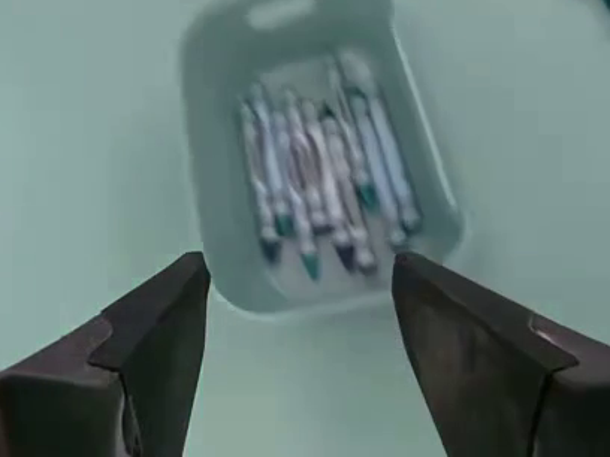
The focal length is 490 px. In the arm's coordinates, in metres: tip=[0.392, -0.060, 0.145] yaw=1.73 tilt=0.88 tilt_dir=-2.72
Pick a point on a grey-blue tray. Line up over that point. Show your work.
Grey-blue tray: pixel (220, 242)
Spot straight below the gripper: (364, 363)
Offset right in the picture ≈ -0.050 m
Offset up in the picture ≈ 0.043 m
Picture right, in the arm's axes = (cos(yaw), sin(yaw)) = (cos(1.73), sin(1.73)) = (-0.159, 0.987)
Picture up, in the arm's axes = (-sin(yaw), cos(yaw)) = (-0.987, -0.159)
Move = offset right × picture right + offset up × picture up = -0.050 × (-0.159, 0.987) + 0.043 × (-0.987, -0.159) = (-0.034, -0.056) m
New position = tip + move = (0.392, -0.060) + (-0.034, -0.056) = (0.358, -0.116) m
Length of the move = √((-0.034)² + (-0.056)²) = 0.066 m
Lined up before the move (within 0.02 m)? 0.066 ≥ 0.02, so no
